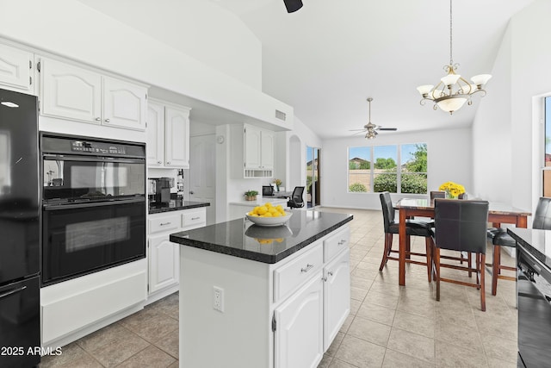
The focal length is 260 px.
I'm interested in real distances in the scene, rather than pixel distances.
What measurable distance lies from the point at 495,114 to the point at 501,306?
3.80 metres

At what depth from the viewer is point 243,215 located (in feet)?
14.0

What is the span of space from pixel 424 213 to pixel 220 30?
3569 millimetres

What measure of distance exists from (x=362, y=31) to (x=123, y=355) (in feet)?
16.0

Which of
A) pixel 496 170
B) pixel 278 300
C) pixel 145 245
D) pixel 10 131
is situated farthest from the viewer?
pixel 496 170

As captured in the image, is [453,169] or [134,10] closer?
[134,10]

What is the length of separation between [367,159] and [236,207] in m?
6.67

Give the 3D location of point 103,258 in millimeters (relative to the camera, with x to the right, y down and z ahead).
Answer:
(-1395, 601, 2127)

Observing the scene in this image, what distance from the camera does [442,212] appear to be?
2633mm

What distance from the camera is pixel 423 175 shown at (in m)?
8.72

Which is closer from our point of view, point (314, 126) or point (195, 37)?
point (195, 37)

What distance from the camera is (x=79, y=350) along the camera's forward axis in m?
1.91

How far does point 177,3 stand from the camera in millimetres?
2980

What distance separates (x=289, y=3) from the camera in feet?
7.90

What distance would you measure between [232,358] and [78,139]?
1886 mm

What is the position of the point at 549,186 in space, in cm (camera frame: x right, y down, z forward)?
(361, 3, 345)

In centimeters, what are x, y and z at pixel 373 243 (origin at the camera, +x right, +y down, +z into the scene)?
(181, 110, 485)

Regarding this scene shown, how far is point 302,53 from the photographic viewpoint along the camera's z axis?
4750 millimetres

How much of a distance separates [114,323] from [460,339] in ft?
9.19

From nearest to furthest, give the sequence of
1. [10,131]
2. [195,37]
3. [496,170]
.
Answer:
[10,131] < [195,37] < [496,170]

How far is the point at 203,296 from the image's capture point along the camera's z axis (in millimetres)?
1398

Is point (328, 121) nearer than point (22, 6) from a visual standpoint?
No

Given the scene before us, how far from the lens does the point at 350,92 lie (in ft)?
19.8
